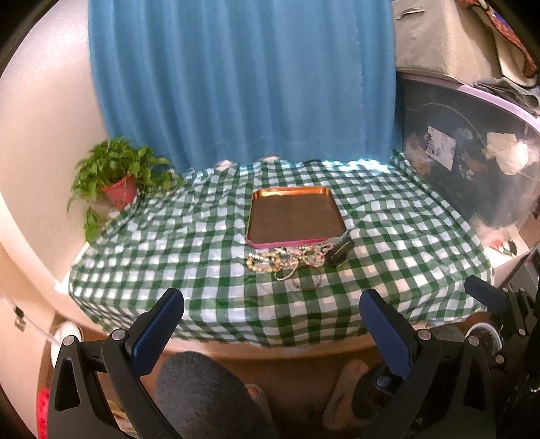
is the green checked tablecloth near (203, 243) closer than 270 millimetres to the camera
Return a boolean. False
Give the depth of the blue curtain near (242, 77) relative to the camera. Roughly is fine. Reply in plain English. In this image, the depth of the blue curtain near (242, 77) is roughly 612 millimetres.
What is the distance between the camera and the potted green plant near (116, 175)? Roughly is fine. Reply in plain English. In camera coordinates, the potted green plant near (116, 175) has a depth of 612 millimetres.
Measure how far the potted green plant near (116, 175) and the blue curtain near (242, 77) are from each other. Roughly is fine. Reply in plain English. The actual distance between the potted green plant near (116, 175) and the blue curtain near (242, 77) is close to 597 millimetres.
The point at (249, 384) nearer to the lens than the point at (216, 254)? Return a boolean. False
